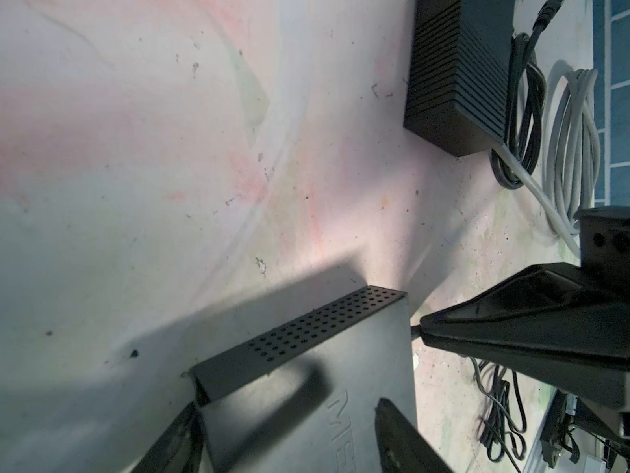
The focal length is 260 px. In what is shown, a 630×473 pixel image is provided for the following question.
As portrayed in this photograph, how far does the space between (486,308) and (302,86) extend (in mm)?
141

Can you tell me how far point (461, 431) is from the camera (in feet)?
0.77

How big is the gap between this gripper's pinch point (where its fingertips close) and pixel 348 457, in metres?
0.04

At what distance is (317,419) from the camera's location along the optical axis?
9.4 cm

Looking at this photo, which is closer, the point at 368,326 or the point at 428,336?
the point at 368,326

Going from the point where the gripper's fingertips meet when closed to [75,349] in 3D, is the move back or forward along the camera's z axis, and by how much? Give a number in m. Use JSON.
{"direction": "back", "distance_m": 0.019}

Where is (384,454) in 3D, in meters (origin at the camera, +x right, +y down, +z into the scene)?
(0.022, 0.064, 0.081)

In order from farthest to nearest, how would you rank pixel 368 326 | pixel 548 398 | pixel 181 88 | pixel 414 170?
pixel 548 398 > pixel 414 170 > pixel 368 326 > pixel 181 88

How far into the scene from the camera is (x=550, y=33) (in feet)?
1.06

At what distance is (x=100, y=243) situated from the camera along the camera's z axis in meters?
0.07

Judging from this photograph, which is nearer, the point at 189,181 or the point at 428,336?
the point at 189,181

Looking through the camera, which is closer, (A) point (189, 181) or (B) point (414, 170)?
(A) point (189, 181)

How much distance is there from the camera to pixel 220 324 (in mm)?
98

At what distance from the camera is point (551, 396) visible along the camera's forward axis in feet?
1.42

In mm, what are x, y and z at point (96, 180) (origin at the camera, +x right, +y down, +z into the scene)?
(-66, -16, 74)

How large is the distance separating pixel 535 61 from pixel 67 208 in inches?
13.48

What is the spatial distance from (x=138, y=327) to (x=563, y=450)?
2.045 feet

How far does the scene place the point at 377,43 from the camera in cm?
15.3

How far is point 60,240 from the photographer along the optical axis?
0.224ft

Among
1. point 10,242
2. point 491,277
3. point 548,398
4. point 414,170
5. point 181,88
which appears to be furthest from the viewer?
point 548,398

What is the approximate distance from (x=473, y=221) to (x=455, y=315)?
0.11 m

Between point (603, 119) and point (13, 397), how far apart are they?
77.9 cm

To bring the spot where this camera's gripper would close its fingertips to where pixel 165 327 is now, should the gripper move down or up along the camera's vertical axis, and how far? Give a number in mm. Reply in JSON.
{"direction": "up", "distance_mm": 28}

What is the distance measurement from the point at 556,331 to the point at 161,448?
0.16m

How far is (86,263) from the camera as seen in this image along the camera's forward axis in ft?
0.24

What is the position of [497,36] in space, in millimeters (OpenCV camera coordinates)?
(106, -110, 179)

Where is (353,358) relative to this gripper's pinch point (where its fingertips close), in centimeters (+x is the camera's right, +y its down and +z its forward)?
(2.6, -1.1, 1.7)
